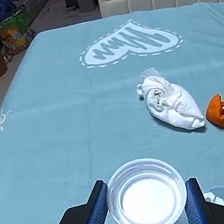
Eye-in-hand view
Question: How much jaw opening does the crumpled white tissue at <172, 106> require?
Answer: 44mm

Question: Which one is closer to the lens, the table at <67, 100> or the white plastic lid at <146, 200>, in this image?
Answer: The white plastic lid

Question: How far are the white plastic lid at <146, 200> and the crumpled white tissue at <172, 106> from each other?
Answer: 141mm

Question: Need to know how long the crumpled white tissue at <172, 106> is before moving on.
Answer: 84mm

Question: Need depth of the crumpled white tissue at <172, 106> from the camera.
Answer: 249mm

